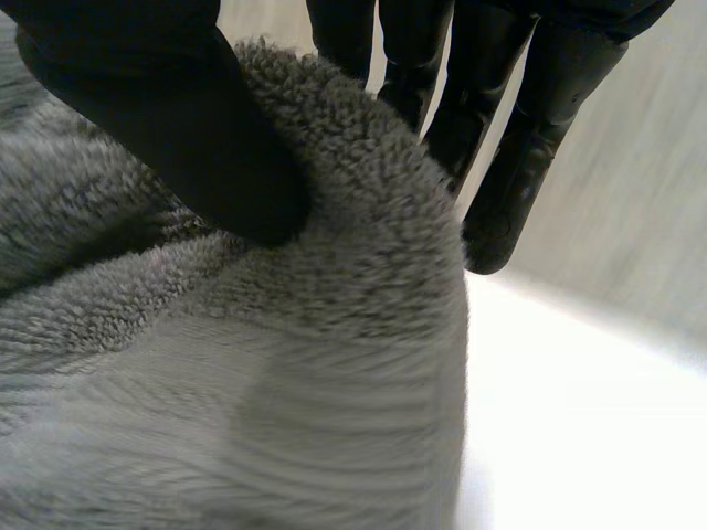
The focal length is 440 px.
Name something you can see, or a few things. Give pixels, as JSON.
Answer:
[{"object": "towel", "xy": [277, 377]}]

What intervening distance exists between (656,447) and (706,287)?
265 millimetres

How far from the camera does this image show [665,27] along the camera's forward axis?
1.527ft

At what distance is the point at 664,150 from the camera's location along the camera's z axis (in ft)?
1.584

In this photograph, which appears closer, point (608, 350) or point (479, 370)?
point (479, 370)

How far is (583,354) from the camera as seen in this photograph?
17.48 inches

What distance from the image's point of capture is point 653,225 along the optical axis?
0.500m

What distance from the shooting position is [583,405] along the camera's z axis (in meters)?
0.346

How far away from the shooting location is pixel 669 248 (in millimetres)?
495

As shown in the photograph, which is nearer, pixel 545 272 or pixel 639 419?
pixel 639 419

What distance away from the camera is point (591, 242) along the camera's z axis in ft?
1.761

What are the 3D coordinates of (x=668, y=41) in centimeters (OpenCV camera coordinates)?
(34.5, -23.8, 46.6)

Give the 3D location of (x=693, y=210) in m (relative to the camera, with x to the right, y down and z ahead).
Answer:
(0.381, -0.057, 0.478)

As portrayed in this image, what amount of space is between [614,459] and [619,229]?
32.1 centimetres

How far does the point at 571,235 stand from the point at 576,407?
27.4 cm

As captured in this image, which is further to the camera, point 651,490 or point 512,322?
point 512,322

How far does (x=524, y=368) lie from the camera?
0.381 metres

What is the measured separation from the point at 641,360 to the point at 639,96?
29.6cm
